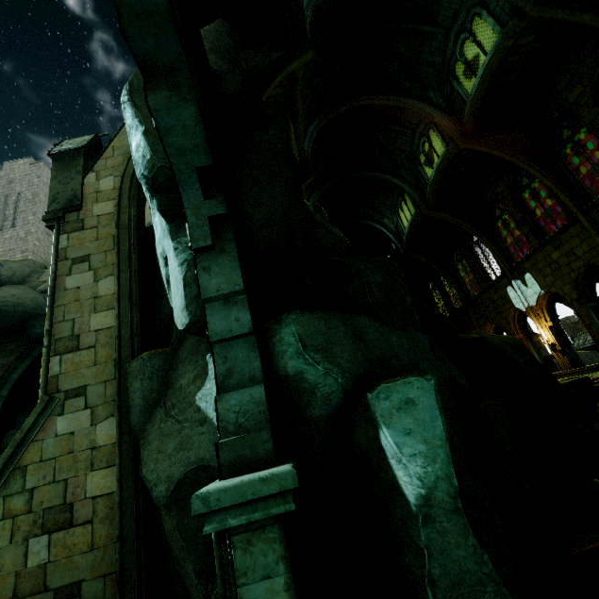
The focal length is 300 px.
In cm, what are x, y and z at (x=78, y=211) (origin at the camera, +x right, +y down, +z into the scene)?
(-594, -235, 812)

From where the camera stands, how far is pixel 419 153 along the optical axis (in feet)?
72.2

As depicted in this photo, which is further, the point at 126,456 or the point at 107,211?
the point at 107,211

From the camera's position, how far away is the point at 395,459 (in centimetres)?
284

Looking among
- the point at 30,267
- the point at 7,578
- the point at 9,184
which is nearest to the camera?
the point at 7,578

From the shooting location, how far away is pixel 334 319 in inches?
169

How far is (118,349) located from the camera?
21.3 feet

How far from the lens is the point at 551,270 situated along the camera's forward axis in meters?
17.2

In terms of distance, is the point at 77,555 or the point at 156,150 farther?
the point at 77,555

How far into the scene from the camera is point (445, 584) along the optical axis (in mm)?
2530

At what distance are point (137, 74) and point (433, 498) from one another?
7.43m

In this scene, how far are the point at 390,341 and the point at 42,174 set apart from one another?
32.7 meters

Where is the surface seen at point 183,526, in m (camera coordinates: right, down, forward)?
(-1.69, 3.32, 4.41)

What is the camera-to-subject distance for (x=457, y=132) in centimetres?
1698

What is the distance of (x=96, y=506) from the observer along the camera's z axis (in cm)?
548

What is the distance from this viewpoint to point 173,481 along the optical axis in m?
4.49

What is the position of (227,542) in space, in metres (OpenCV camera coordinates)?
(-0.64, 2.16, 2.68)

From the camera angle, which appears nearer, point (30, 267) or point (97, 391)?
point (97, 391)

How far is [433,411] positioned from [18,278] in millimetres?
23600

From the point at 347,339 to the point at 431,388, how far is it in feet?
4.24

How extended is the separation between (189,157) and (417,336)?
4183mm

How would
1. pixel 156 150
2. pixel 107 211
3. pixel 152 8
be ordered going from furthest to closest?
pixel 107 211
pixel 156 150
pixel 152 8

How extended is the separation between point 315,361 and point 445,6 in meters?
20.8
